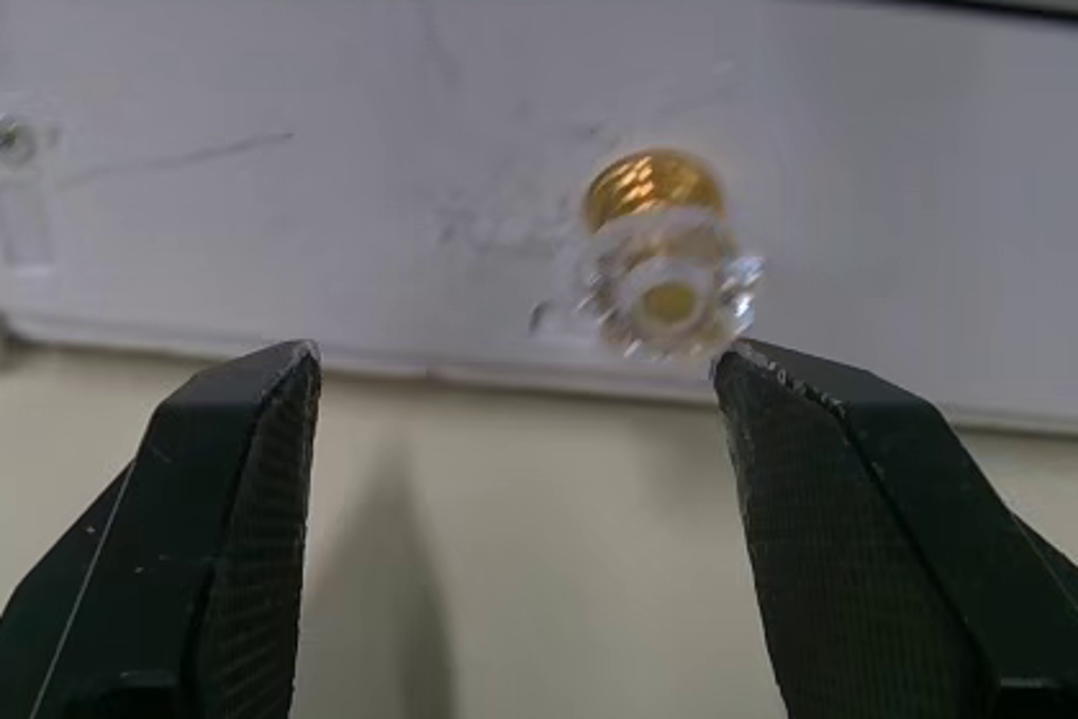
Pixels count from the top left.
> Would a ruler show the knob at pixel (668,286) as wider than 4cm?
Nope
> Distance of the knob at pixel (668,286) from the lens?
10.1cm
